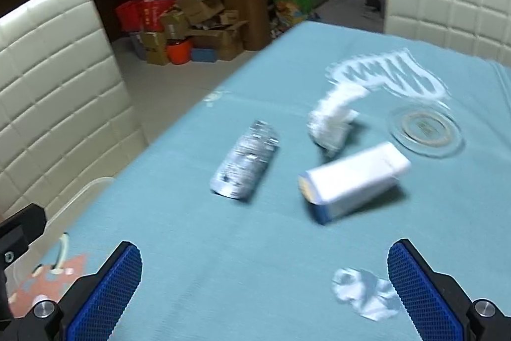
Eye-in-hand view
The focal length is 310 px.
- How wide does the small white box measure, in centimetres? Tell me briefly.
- 3.8 cm wide.
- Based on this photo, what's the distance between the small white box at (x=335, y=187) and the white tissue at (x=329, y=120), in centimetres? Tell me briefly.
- Roughly 5.9 cm in a straight line.
